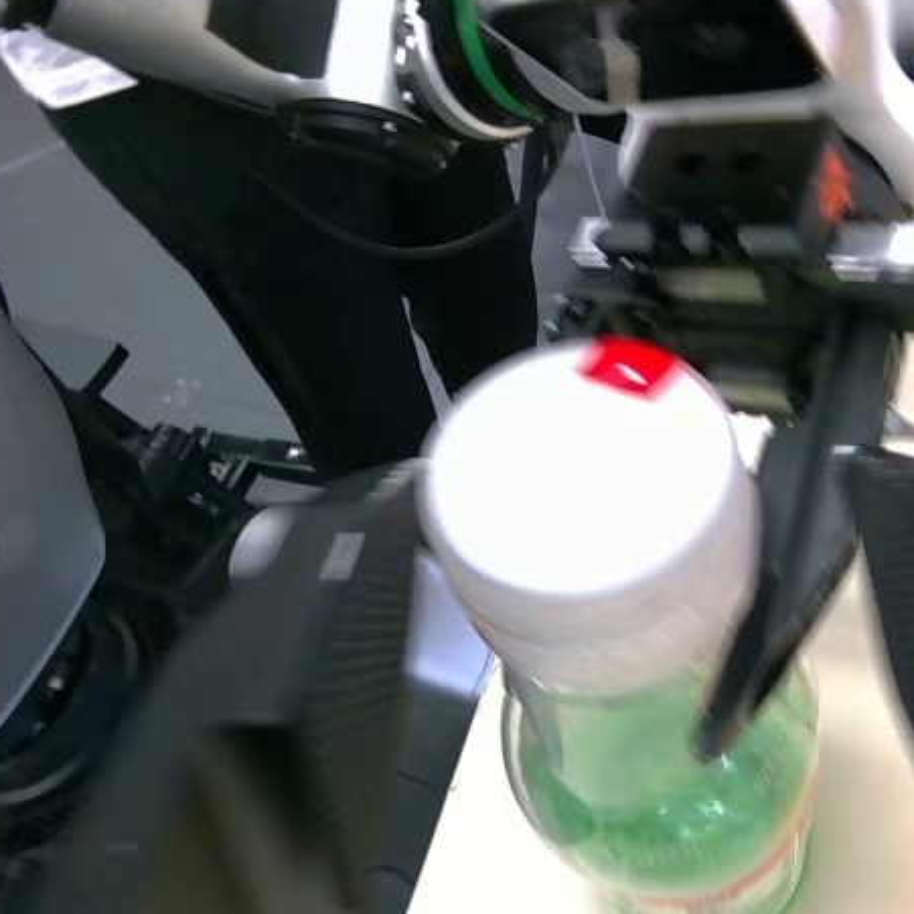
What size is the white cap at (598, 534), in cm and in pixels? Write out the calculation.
Physical size: about 4.1 cm
Edges: (534, 352), (650, 681)
Size in pixels = sqrt((650 - 534)^2 + (681 - 352)^2) = 349 px
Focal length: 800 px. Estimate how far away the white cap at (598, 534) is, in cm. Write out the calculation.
Depth = focal length * physical size / size in pixels = 800 * 4.1 / 349 = 9.4 cm
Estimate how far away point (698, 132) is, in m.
0.14
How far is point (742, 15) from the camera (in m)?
0.10
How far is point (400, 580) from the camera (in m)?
0.09
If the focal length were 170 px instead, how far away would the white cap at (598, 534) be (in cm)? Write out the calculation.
Depth = focal length * physical size / size in pixels = 170 * 4.1 / 349 = 2.0 cm
